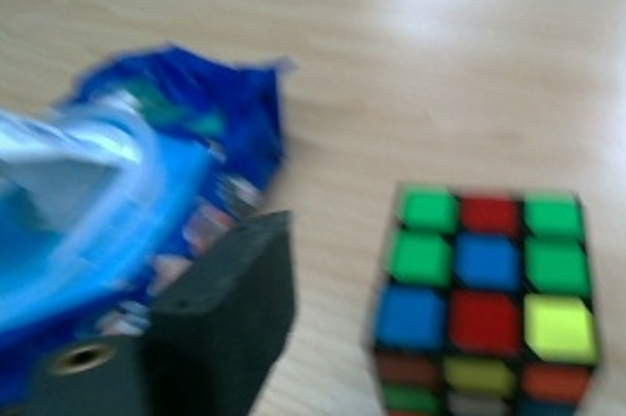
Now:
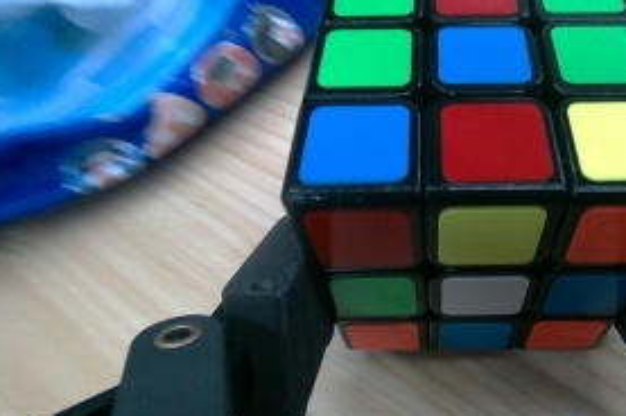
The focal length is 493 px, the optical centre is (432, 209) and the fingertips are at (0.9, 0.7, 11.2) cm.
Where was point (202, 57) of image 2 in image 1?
[190, 222]
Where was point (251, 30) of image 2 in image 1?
[222, 194]
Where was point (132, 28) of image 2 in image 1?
[112, 206]
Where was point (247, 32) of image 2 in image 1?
[220, 197]
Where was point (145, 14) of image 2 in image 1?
[123, 193]
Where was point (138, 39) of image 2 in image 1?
[120, 215]
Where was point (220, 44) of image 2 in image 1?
[201, 209]
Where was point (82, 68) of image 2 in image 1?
[68, 247]
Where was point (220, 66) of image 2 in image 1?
[206, 227]
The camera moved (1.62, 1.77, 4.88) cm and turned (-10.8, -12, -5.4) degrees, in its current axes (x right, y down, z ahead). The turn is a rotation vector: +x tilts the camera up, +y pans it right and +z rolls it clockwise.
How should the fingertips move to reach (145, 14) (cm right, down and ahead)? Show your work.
Match in image 1: (123, 193)
Lens distortion: small
With the camera's turn undone = (123, 193) rotated by (10.8, 12, 5.4) degrees = (252, 82)
Parallax in x = 252 - 145 = 107 px
Pixels from centre = 252 - 432 = -180 px
Depth = (focal length · move right - pixels from centre · move ahead) / parallax = (493 · 1.62 - (-180) · 4.88) / 107 = (798.66 - (-878.4)) / 107 = 1677.06 / 107 = 15.7 cm
Right of the camera = (x - centre x) · depth / focal length = (145 - 432) · 15.7 / 493 = -9.1 cm
Down from the camera = (y - centre y) · depth / focal length = (14 - 209) · 15.7 / 493 = -6.2 cm
Offset = (right, down, depth) - fingertips = (-9.1, -6.2, 15.7) - (0.9, 0.7, 11.2) = (-10.0, -6.9, 4.5) cm
Would the fingertips close on that exact spot? no
